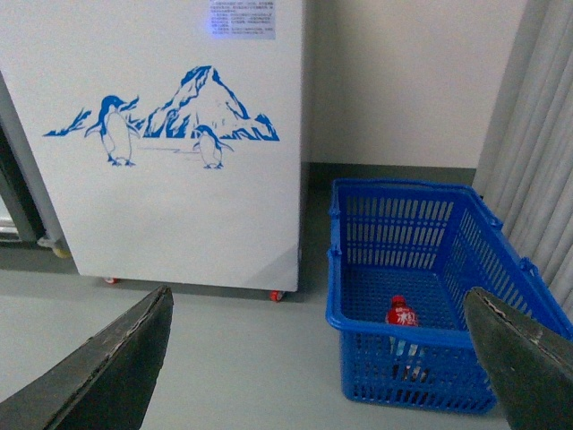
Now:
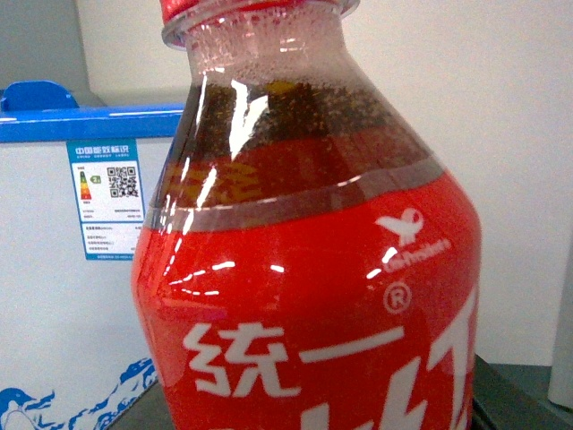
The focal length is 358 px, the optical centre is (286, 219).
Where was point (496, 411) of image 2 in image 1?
on the gripper
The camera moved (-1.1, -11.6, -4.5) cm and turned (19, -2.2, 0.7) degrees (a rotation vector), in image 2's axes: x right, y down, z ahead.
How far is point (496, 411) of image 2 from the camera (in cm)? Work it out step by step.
In image 1: it moves with the camera, so can't triangulate
Depth by eye ≈ 6.5 cm
